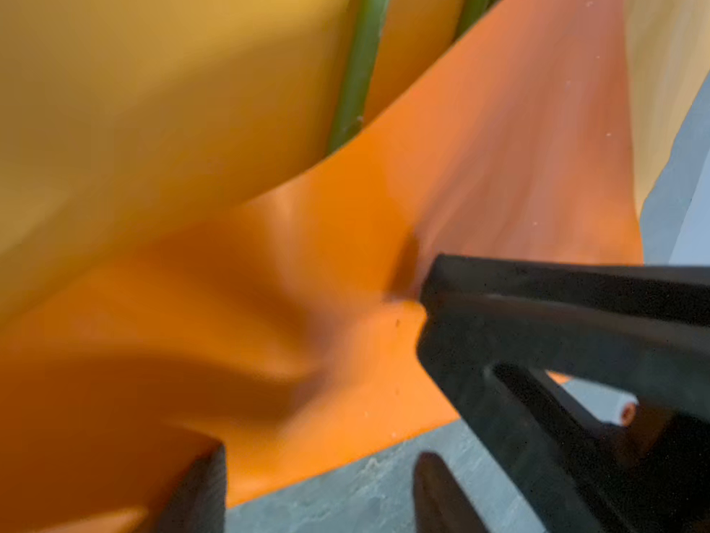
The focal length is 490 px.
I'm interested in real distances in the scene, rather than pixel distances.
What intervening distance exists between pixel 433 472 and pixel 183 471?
0.149 ft

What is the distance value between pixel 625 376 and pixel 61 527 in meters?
0.095

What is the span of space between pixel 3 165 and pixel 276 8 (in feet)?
0.160

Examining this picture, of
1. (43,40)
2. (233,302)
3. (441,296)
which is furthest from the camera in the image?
(441,296)

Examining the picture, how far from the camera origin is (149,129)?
0.232 ft

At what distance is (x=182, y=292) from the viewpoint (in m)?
0.078

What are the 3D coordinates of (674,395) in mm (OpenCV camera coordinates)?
(51, 19, 87)

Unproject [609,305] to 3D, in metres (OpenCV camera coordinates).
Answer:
(0.055, 0.007, 0.114)

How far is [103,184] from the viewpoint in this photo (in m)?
0.069

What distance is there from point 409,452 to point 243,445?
0.340 feet

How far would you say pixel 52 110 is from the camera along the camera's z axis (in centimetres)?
6.0

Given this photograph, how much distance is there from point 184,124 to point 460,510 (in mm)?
72

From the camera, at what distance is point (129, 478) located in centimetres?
8.4

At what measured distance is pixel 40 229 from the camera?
0.064 meters

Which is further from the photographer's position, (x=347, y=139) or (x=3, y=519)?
(x=347, y=139)

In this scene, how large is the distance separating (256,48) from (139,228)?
0.113 feet

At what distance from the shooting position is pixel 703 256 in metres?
0.618

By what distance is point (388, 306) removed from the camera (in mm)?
120

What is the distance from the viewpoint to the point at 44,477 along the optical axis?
0.238 feet

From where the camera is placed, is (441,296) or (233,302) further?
(441,296)

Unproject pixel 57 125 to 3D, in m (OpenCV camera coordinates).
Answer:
(-0.041, -0.018, 0.061)

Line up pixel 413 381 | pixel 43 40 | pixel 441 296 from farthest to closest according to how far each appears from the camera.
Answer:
pixel 413 381, pixel 441 296, pixel 43 40
